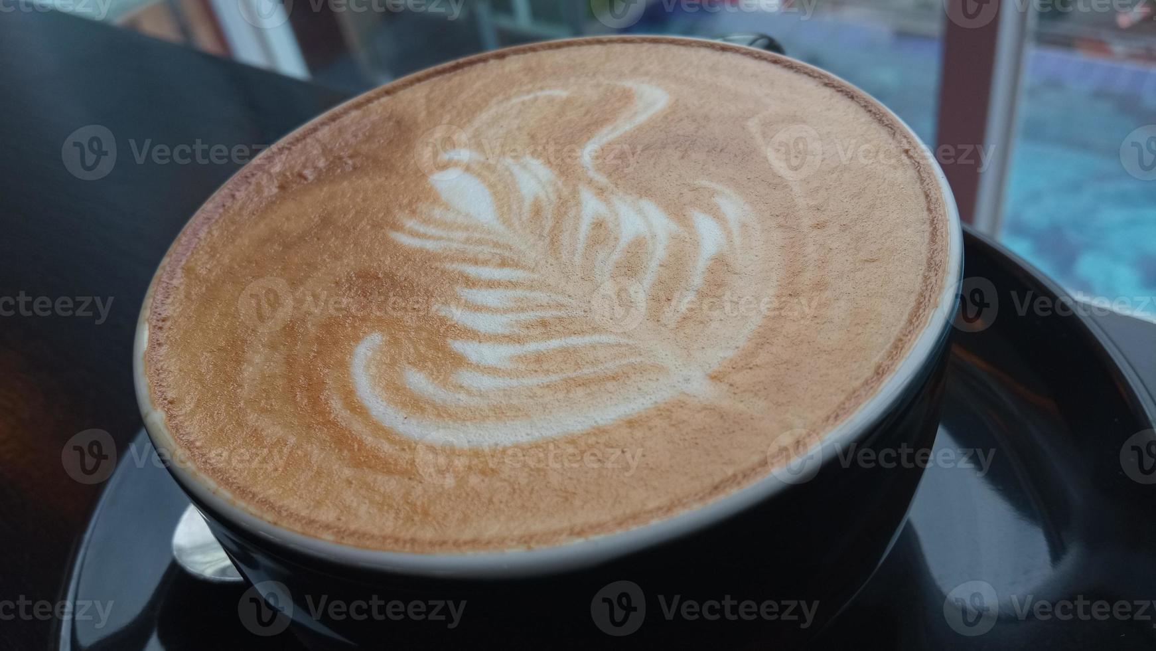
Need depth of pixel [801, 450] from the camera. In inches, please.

5.8 inches

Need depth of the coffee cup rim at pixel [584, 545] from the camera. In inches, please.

5.6 inches

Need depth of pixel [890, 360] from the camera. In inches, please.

6.1 inches

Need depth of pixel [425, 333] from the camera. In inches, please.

7.1 inches

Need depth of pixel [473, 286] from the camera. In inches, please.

7.3 inches

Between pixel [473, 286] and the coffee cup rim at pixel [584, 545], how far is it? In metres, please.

0.054 metres

